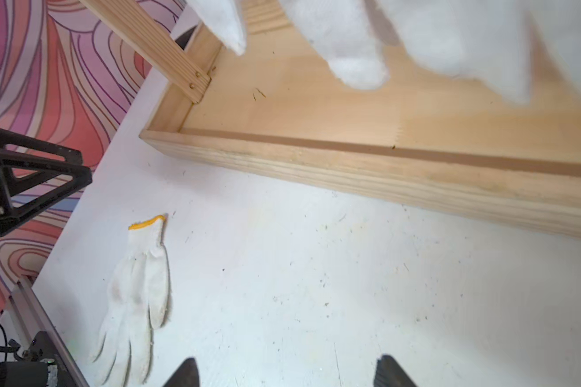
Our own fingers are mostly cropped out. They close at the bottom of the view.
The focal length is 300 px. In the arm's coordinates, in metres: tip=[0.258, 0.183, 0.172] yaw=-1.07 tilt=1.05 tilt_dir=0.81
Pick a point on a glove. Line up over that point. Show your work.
Glove: at (138, 288)
Where the gripper would land: (395, 379)
Error right in the picture ≈ -0.319 m
Error up in the picture ≈ 0.099 m
Picture right, in the arm's axes = (cos(yaw), sin(yaw)) = (cos(-1.07), sin(-1.07)) = (0.480, -0.877)
Picture up, in the arm's axes = (-sin(yaw), cos(yaw)) = (0.877, 0.480)
Move = error right · picture right + error up · picture up = -0.319 · (0.480, -0.877) + 0.099 · (0.877, 0.480) = (-0.066, 0.327) m
New position = tip + move = (0.258, 0.183) + (-0.066, 0.327) = (0.192, 0.510) m
Distance to move = √((-0.066)² + 0.327²) = 0.334 m
Lined up before the move (within 0.02 m)? 0.334 ≥ 0.02, so no
